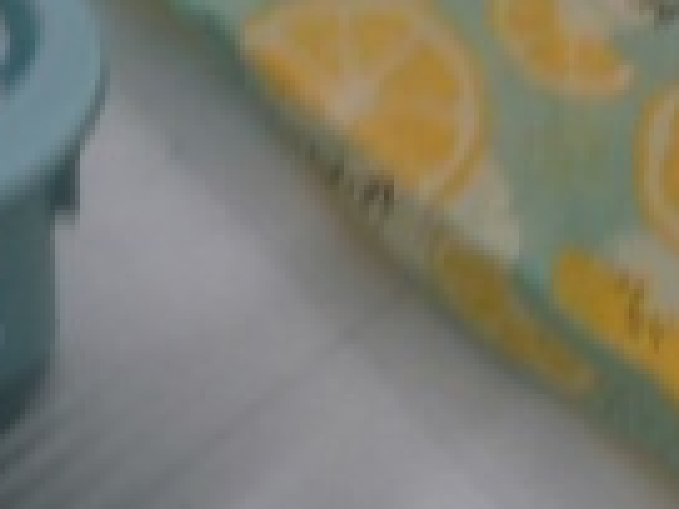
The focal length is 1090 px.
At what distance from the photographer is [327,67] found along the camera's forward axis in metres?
0.193

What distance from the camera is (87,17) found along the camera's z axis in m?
0.120

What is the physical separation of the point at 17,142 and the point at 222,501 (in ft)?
0.289

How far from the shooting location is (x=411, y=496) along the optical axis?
187 mm

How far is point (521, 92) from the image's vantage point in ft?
0.642

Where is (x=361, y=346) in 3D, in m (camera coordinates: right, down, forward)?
(0.004, 0.016, 0.198)

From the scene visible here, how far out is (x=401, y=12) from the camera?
198 mm

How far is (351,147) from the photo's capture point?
189 mm

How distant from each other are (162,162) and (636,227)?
0.089m

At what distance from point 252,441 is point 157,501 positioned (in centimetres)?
1.8

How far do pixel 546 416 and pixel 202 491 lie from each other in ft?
0.202

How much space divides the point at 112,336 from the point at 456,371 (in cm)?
6.1

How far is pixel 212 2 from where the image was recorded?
0.198 m

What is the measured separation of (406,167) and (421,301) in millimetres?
29

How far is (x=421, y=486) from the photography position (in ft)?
0.616

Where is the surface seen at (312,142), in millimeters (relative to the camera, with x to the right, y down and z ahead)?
(-5, -21, 195)

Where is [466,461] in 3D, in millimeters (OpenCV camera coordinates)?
(22, 35, 191)

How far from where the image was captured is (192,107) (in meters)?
0.217
